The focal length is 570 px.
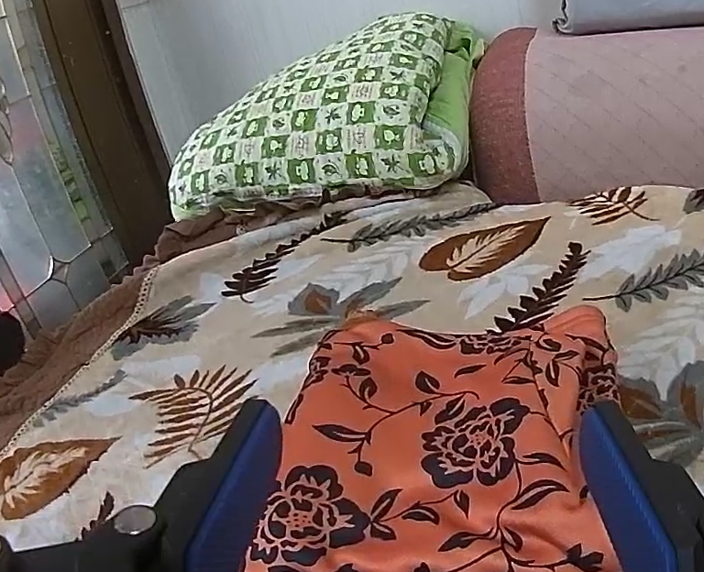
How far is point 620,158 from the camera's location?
0.689m

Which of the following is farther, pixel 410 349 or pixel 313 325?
pixel 313 325

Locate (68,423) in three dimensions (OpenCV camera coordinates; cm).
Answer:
(-32.0, 15.4, 56.1)

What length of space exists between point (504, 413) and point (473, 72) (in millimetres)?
701

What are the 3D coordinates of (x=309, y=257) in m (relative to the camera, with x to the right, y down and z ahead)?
(-0.057, -0.038, 0.748)

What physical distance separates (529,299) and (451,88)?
1.433ft

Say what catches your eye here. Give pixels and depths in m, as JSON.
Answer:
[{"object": "green checked pillow", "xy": [324, 125], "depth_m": 0.799}, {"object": "orange flowered garment", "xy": [444, 464], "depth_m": 0.342}]

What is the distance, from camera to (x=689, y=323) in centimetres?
44.2

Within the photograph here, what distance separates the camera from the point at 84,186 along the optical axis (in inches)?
46.46

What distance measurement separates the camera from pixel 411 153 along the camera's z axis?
74.0 centimetres

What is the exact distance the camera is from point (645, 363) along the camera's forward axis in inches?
16.63

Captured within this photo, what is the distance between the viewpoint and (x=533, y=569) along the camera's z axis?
0.823 ft

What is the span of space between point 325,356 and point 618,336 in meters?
0.258

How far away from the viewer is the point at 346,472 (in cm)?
34.1

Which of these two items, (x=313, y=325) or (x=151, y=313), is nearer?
(x=313, y=325)

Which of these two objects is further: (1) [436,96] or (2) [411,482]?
(1) [436,96]

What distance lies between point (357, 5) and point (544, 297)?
786 mm

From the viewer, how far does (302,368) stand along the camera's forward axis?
0.552m
